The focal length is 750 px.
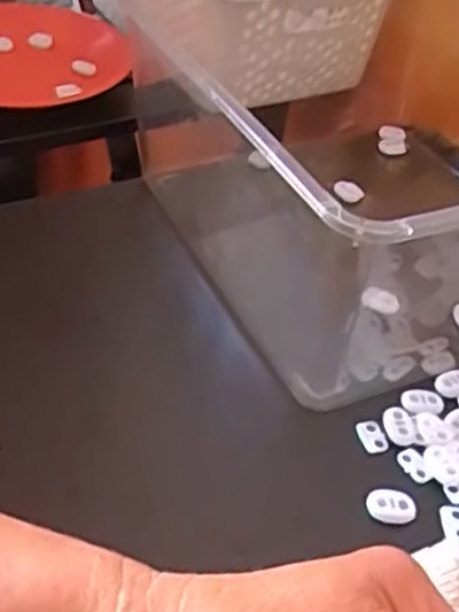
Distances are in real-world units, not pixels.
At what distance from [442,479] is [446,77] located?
388mm

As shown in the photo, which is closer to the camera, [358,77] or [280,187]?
[280,187]

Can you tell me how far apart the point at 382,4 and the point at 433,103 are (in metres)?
0.10

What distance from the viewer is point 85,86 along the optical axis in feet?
2.08

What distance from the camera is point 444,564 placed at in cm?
33.8

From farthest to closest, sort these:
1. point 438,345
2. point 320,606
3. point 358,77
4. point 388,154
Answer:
point 358,77 > point 388,154 > point 438,345 > point 320,606

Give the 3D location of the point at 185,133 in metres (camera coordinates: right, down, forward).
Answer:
(-0.036, -0.143, 0.611)

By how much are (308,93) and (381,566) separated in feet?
1.72

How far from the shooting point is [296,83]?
26.43 inches

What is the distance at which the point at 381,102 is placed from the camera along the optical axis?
0.68 m

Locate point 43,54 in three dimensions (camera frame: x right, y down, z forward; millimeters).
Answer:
(-179, -242, 694)

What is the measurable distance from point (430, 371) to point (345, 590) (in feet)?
0.75

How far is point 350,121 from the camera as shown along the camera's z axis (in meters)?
0.70

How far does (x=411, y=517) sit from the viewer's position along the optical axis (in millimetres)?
374

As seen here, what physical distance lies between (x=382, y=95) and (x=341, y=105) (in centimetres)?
4.7

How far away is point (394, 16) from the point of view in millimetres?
677

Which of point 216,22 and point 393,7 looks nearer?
point 216,22

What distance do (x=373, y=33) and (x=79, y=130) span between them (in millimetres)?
292

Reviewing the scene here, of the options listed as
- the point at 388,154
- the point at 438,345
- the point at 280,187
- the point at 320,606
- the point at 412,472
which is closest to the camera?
the point at 320,606

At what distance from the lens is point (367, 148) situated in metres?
0.64

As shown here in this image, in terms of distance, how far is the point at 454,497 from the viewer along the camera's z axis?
1.276 ft

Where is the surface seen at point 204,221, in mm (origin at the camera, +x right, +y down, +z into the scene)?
(-18, -63, 554)

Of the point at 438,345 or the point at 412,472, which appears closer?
the point at 412,472
